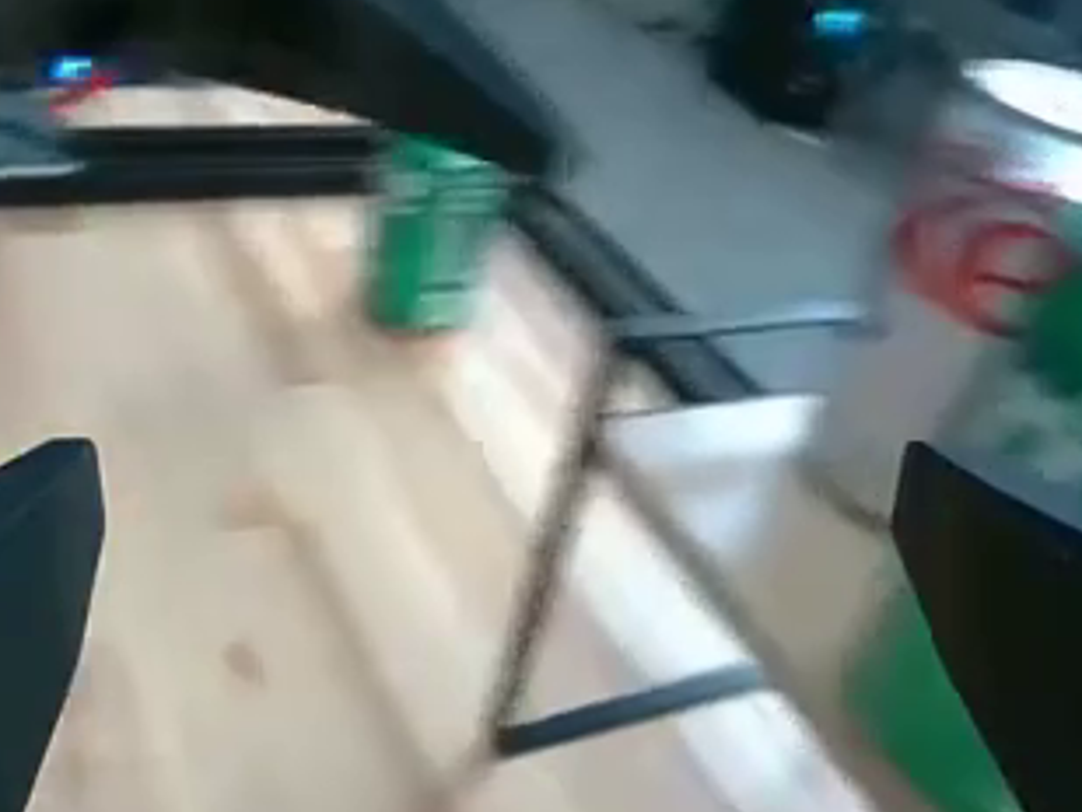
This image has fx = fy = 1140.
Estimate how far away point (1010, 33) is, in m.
2.979
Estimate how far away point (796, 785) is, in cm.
41.6
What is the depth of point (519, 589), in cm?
47.9
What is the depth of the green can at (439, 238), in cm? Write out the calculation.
True size ≈ 5.7 cm
Opposite edges: (377, 229), (485, 245)
Size in the image = √((485 − 377)² + (245 − 229)²) = 109 px
Depth = focal length × true size ÷ size in the image = 1140 × 5.7 ÷ 109 = 59.6 cm
